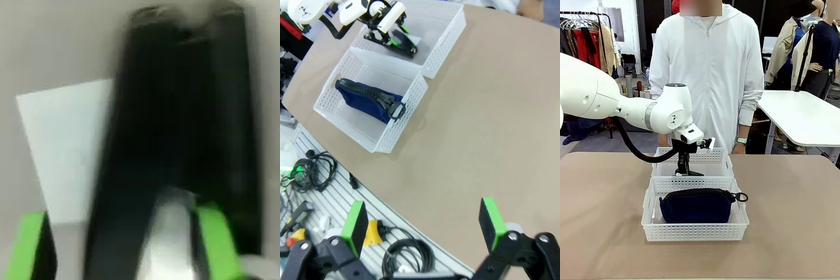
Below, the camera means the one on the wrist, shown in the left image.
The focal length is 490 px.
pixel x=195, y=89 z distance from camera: 13 cm
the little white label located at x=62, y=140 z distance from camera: 17 cm
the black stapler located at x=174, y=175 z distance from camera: 14 cm
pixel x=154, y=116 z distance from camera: 13 cm
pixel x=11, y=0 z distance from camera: 15 cm
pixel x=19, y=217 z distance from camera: 18 cm
